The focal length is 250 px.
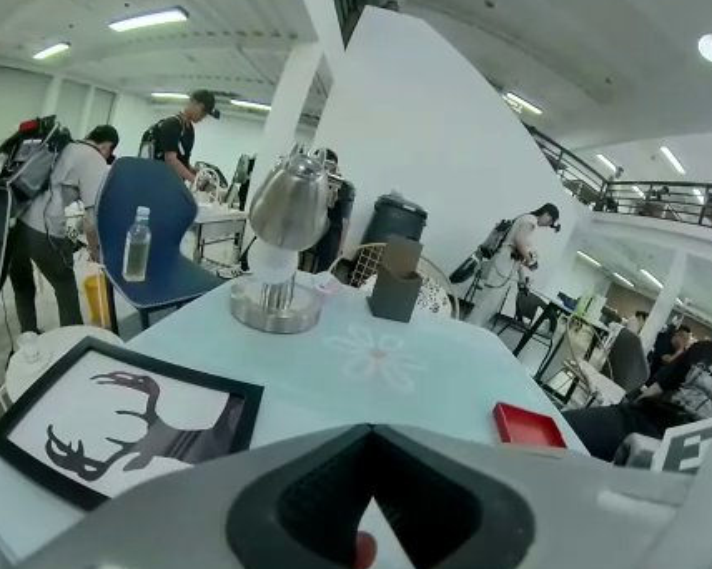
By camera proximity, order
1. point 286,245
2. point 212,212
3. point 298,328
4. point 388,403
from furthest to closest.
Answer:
point 212,212 > point 298,328 > point 388,403 > point 286,245

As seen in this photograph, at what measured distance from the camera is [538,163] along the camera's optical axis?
2717mm

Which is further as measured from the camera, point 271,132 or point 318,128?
point 318,128

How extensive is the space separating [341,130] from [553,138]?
431.2 centimetres

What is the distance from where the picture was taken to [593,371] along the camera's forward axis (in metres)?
1.031

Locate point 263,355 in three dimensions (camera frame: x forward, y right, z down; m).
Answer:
(0.292, -0.113, 0.086)

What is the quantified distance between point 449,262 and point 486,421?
3030mm

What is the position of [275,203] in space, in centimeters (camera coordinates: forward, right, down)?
(16.4, -5.5, -5.5)

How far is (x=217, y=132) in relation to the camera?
3946mm

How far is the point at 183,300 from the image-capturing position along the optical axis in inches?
29.41

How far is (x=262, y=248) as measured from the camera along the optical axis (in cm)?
20.5

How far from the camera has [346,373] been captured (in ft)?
1.003

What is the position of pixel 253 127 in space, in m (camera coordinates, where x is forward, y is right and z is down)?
(3.971, -1.823, -2.810)

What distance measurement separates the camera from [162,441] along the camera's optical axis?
0.459 feet

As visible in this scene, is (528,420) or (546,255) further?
(546,255)

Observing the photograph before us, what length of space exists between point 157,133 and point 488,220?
3.477 m

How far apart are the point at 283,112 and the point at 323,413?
2703 mm

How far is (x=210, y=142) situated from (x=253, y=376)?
5.249 m

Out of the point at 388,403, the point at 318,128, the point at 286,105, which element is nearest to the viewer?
the point at 388,403

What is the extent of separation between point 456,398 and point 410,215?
235.3cm

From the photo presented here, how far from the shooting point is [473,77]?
252.1cm

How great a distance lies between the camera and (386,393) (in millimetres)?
290
